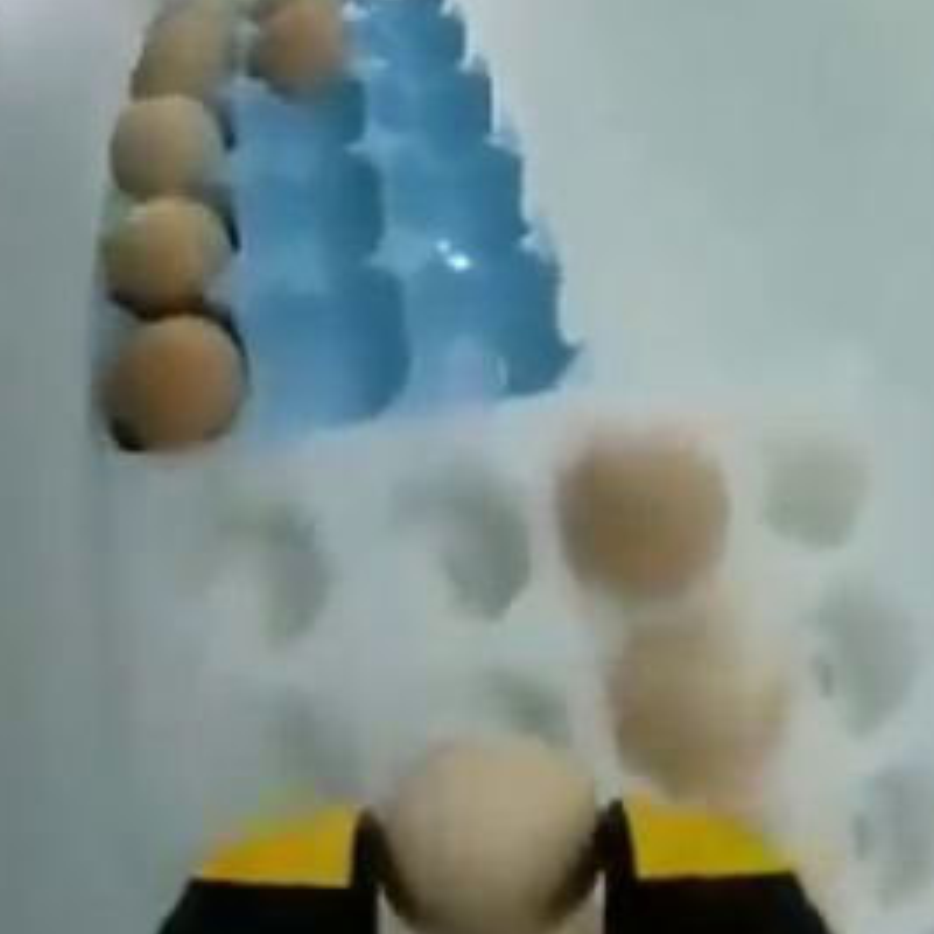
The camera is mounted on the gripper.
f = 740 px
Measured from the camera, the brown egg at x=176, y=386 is 7.1 inches away.
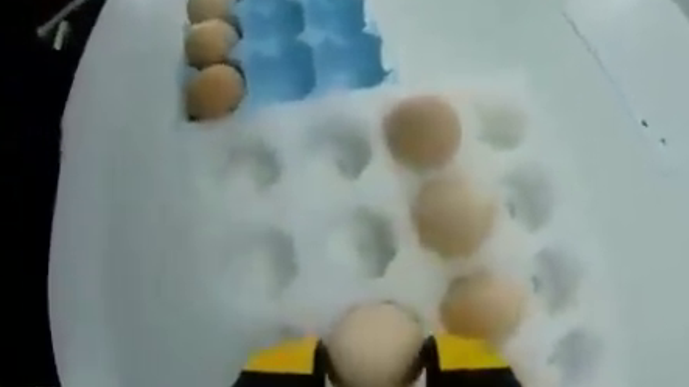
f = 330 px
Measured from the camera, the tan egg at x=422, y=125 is 6.7 inches away.
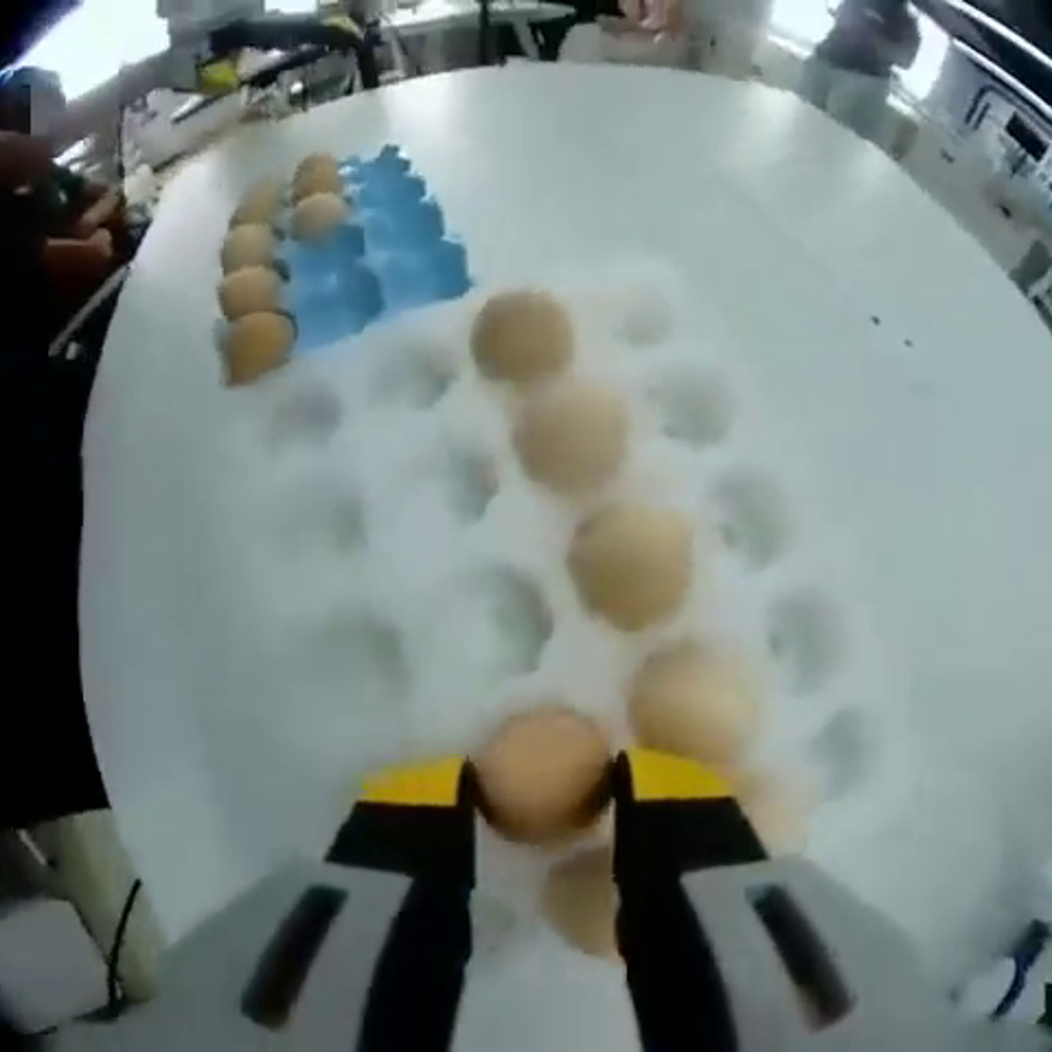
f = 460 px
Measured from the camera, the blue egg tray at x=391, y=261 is 7.8 inches away.
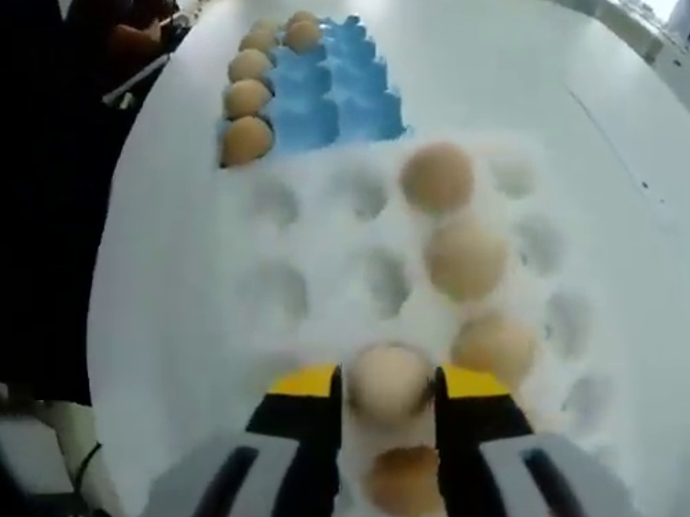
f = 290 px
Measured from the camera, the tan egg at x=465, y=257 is 5.4 inches away.
